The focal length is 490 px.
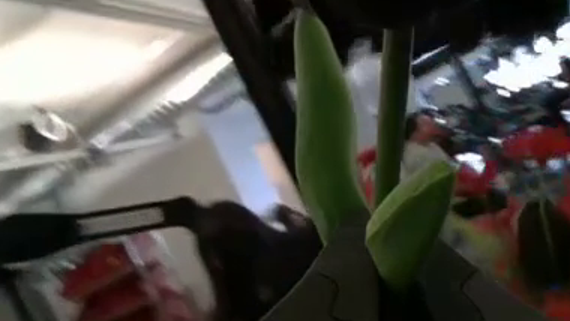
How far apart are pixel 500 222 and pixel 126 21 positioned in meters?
3.673

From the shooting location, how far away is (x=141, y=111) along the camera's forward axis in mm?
4969

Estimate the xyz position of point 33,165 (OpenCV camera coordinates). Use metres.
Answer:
(-2.272, 0.043, 4.667)

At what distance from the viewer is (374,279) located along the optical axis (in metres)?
0.072

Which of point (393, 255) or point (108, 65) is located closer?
point (393, 255)

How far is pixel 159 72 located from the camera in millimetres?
4888

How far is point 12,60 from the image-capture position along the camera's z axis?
3504mm

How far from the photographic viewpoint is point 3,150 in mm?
4364

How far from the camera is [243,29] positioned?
49.6 cm

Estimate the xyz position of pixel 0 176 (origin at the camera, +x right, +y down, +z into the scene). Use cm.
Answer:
(-248.7, 13.3, 454.0)

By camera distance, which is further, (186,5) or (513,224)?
(186,5)

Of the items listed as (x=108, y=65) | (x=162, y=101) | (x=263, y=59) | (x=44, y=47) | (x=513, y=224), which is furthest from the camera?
(x=162, y=101)

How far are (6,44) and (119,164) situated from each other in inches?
79.47

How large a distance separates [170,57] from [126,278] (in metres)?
2.093

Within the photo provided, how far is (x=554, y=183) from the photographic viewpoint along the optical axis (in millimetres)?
231

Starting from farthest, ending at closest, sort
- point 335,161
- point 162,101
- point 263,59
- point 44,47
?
point 162,101, point 44,47, point 263,59, point 335,161

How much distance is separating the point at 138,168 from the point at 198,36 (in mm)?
1614

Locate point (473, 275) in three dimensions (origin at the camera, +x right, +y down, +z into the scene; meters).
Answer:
(0.028, 0.017, 0.071)

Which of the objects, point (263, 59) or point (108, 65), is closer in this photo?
point (263, 59)

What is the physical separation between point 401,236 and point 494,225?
0.200m

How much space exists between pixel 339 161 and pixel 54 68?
13.750 ft

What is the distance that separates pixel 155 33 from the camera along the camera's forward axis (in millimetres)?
4216

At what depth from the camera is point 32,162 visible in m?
4.548
